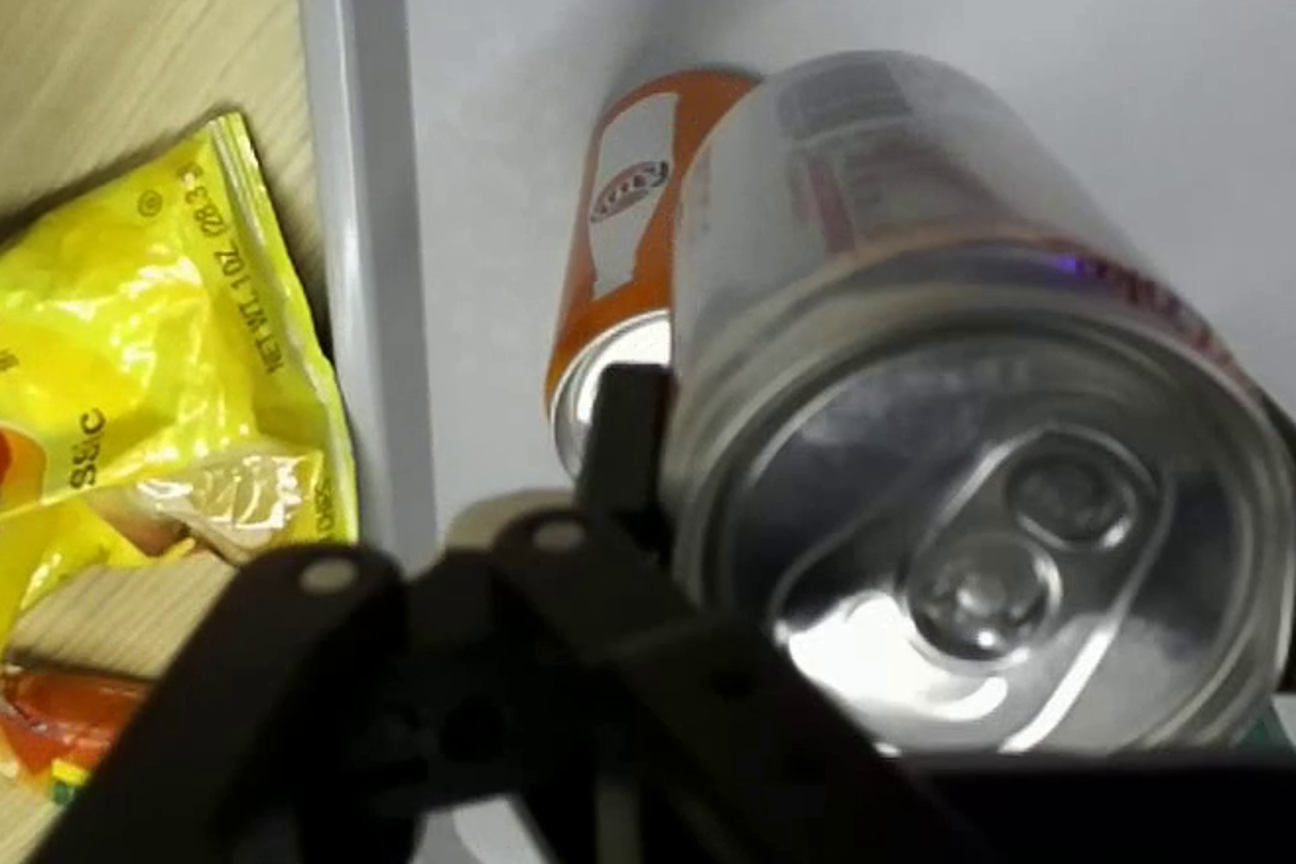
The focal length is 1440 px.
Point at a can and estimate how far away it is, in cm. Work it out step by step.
Location: (979, 481)
Opposite edges: (679, 398), (1266, 405)
Apparent span = √((1266 − 679)² + (405 − 398)²) = 587 px
Real span ≈ 5.4 cm
Depth = focal length × real span ÷ apparent span = 1440 × 5.4 ÷ 587 = 13.2 cm
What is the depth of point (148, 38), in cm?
33.9
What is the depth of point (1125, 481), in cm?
13.2
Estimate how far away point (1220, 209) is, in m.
0.346
